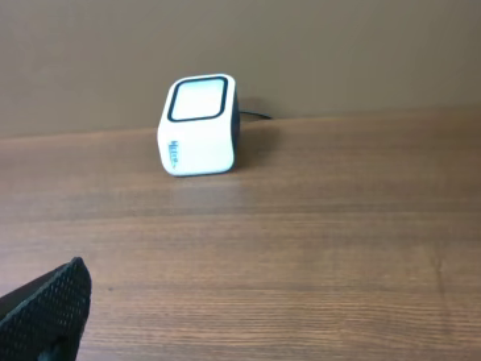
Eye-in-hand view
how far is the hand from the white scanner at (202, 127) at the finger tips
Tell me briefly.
Estimated at 0.422 meters.
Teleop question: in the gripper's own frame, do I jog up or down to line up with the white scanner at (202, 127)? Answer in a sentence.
You'd move down.
